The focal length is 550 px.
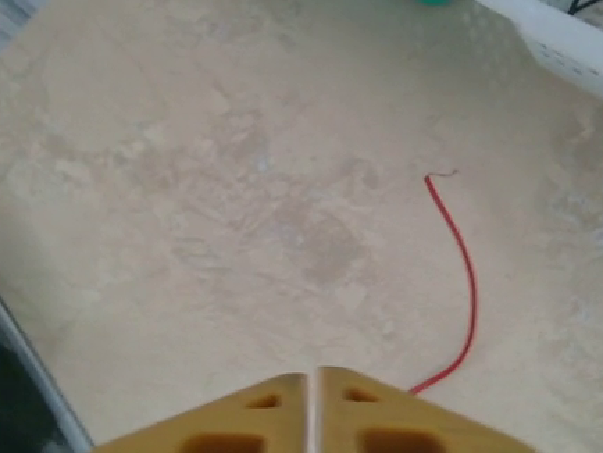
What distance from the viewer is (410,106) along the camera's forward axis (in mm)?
363

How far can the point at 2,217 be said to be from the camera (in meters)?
0.47

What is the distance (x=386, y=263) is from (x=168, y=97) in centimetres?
23.1

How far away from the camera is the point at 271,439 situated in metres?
0.07

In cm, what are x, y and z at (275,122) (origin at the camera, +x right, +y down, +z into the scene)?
(-1.9, -7.6, 39.7)

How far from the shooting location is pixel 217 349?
0.36 meters

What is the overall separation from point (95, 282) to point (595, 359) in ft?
1.09

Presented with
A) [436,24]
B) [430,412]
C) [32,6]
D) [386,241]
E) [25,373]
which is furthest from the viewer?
[32,6]

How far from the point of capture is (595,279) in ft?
0.96

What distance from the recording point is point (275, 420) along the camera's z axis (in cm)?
7.4

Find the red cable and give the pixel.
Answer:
[473, 286]

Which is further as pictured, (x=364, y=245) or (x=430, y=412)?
(x=364, y=245)

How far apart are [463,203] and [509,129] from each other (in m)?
0.06

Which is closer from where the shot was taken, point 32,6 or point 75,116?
point 75,116

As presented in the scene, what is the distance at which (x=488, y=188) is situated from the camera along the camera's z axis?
328 millimetres

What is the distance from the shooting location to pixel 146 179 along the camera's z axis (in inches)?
16.68

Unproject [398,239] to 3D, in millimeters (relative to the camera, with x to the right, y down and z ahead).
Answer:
(60, 8, 338)

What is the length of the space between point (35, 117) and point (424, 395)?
40.9 centimetres
